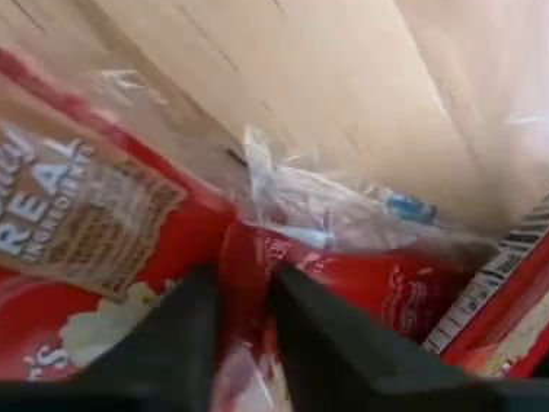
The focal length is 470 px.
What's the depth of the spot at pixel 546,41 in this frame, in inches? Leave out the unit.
5.3
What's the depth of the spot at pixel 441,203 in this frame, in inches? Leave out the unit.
5.8
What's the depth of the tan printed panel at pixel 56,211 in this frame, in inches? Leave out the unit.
3.2
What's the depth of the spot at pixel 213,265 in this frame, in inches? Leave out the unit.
4.0
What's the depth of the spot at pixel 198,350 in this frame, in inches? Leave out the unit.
3.1
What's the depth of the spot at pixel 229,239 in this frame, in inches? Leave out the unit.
3.9
